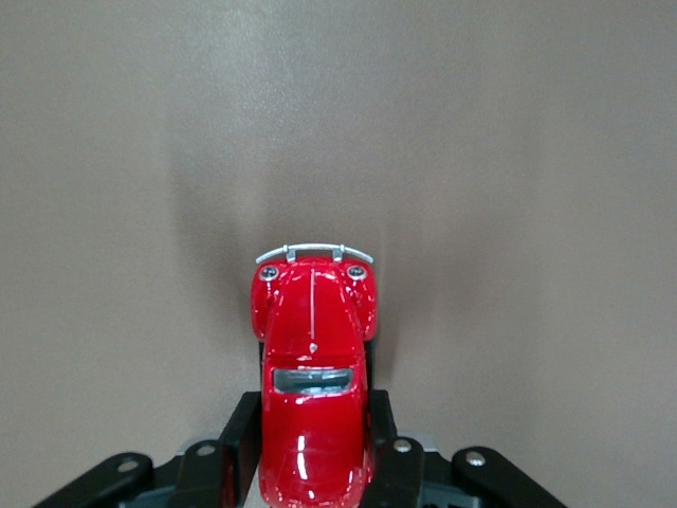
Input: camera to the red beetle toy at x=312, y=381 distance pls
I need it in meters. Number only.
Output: 0.132
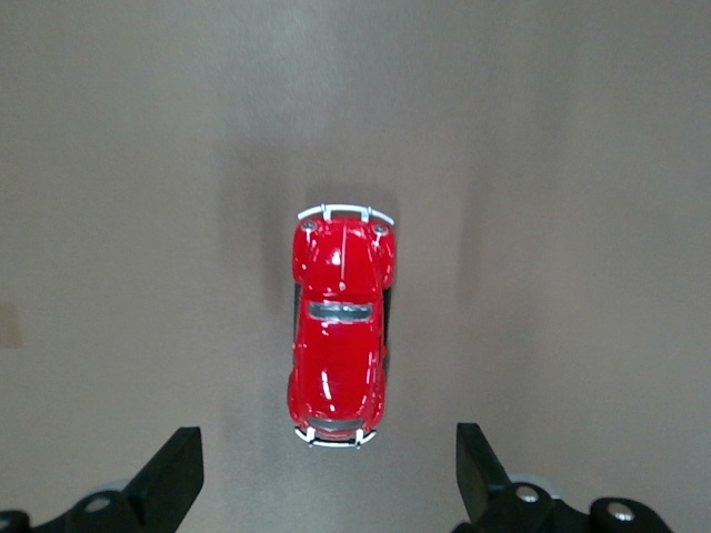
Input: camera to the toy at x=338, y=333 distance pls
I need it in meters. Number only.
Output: 0.180
